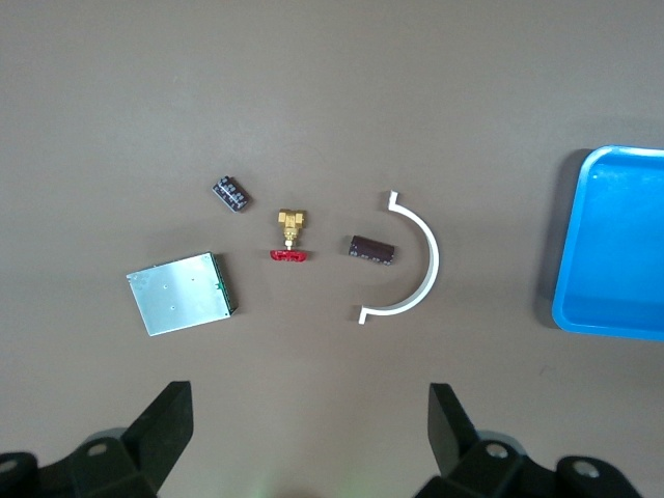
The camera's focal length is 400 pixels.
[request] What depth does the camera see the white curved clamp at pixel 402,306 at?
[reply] 58.5 cm
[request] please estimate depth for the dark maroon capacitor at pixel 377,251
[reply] 57.2 cm
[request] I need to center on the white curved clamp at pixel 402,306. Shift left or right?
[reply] right
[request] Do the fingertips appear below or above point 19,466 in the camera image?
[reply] above
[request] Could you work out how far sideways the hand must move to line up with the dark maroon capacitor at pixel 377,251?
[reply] 6.9 cm to the right
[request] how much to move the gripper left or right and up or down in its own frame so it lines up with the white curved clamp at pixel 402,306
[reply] 10.6 cm to the right, then 5.2 cm down
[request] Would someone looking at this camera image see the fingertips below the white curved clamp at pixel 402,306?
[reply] yes
